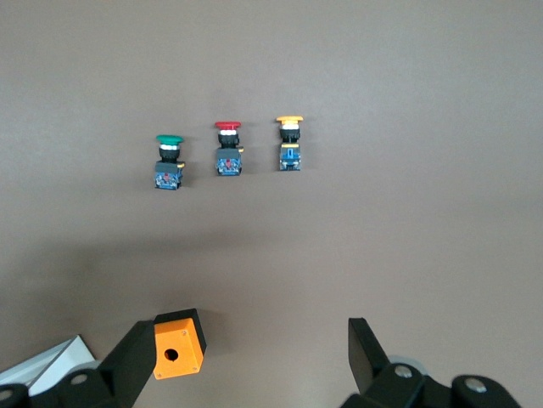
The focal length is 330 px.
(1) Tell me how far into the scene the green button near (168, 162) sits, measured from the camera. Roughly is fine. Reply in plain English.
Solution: The estimated depth of the green button near (168, 162) from the camera is 48 cm.
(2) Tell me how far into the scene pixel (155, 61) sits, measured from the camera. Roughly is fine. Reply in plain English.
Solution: The estimated depth of pixel (155, 61) from the camera is 47 cm.
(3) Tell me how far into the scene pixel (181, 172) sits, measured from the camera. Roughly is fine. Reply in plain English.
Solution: The estimated depth of pixel (181, 172) from the camera is 50 cm.
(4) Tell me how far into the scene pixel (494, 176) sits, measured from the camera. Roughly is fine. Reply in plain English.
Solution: The estimated depth of pixel (494, 176) from the camera is 51 cm.
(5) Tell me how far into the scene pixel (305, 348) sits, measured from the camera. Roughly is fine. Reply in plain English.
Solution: The estimated depth of pixel (305, 348) from the camera is 58 cm.
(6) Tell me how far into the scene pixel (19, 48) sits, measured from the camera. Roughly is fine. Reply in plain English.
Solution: The estimated depth of pixel (19, 48) from the camera is 47 cm.
